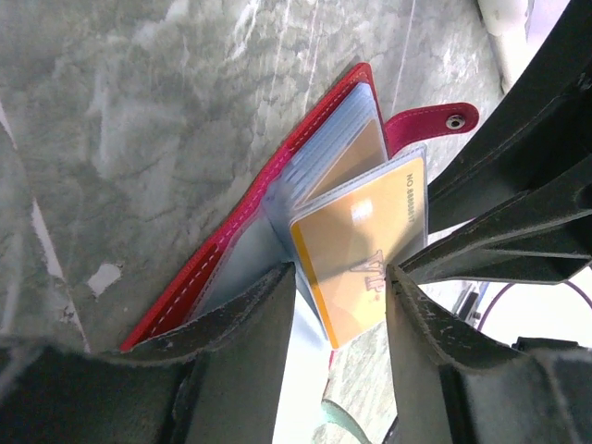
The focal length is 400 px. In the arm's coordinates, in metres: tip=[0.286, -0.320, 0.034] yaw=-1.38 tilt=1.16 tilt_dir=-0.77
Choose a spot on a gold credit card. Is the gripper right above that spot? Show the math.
Gold credit card: pixel (357, 250)
Spot straight below the gripper: (333, 270)
Gap right in the image ≈ 0.009 m
Gap up in the image ≈ 0.006 m
Image right, in the arm's axes = (cos(yaw), sin(yaw)) = (cos(-1.38), sin(-1.38)) = (0.190, -0.982)
Image up, in the arm's axes = (-sin(yaw), cos(yaw)) = (0.982, 0.190)
Move = gap right × image right + gap up × image up = 0.009 × (0.190, -0.982) + 0.006 × (0.982, 0.190) = (0.008, -0.008) m
Target = tip + move = (0.286, -0.320) + (0.008, -0.008) = (0.294, -0.328) m
Length of the move = √(0.008² + (-0.008)²) = 0.011 m
Lined up (within 0.02 m)? 0.011 < 0.02, so yes
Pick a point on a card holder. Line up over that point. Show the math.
Card holder: pixel (335, 139)
Spot straight below the gripper: (333, 270)
Gap right in the image ≈ 0.009 m
Gap up in the image ≈ 0.047 m
Image right, in the arm's axes = (cos(yaw), sin(yaw)) = (cos(-1.38), sin(-1.38)) = (0.190, -0.982)
Image up, in the arm's axes = (-sin(yaw), cos(yaw)) = (0.982, 0.190)
Move = gap right × image right + gap up × image up = 0.009 × (0.190, -0.982) + 0.047 × (0.982, 0.190) = (0.048, 0.000) m
Target = tip + move = (0.286, -0.320) + (0.048, 0.000) = (0.334, -0.320) m
Length of the move = √(0.048² + 0.000²) = 0.048 m
Lined up to begin with (within 0.02 m)? 0.048 ≥ 0.02, so no
